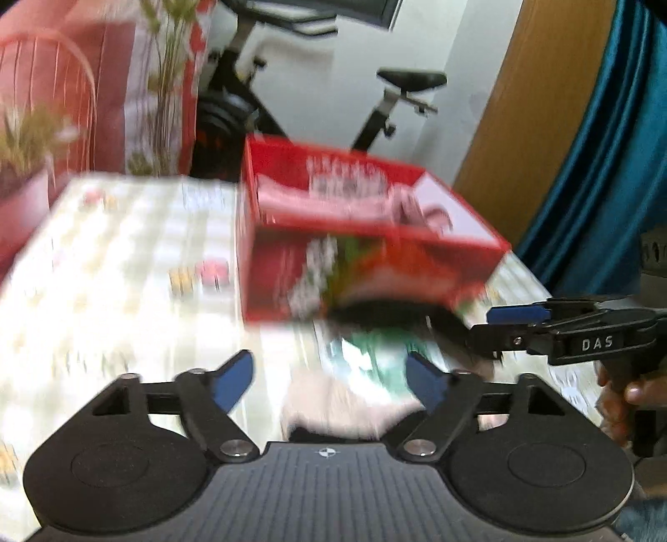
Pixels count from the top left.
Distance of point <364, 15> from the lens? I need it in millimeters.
1021 mm
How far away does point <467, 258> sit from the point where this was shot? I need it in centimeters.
32 cm
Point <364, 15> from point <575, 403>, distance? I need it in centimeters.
156 cm
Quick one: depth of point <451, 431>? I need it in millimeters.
66 mm
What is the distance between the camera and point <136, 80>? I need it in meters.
0.51 m
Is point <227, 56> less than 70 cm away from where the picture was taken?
no
